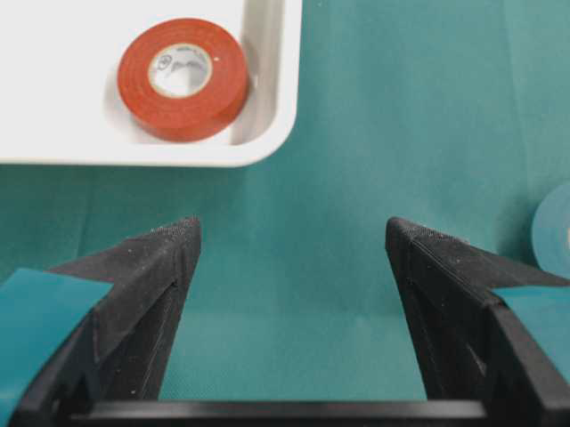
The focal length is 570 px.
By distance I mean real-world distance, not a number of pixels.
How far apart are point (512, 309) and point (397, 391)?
0.592ft

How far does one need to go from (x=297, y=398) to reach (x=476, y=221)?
128 mm

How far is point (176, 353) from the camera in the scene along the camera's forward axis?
277 mm

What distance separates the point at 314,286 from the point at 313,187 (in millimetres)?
55

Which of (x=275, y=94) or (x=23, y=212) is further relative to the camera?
(x=23, y=212)

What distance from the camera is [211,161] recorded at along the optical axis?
0.886 ft

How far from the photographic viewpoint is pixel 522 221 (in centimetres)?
28.9

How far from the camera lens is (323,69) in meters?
0.334

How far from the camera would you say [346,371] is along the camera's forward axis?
0.879ft

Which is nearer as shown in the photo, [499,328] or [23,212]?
[499,328]

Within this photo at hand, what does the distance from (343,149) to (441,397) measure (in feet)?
0.676

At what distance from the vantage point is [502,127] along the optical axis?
31.0 centimetres

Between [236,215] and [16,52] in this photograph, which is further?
[16,52]

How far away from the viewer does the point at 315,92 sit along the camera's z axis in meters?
0.328

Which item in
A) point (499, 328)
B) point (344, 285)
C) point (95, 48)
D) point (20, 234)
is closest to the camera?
point (499, 328)

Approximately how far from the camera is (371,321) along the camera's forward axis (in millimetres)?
276

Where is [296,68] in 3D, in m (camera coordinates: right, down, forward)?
(0.010, -0.072, 0.289)

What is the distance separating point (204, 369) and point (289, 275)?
0.203 ft

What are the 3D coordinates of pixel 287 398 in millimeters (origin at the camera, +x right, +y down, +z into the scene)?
(5, 89, 266)

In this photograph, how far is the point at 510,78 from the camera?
0.322 meters

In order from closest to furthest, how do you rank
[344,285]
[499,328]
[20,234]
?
[499,328] < [344,285] < [20,234]

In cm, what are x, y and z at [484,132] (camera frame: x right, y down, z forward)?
(11.4, -4.3, 31.0)
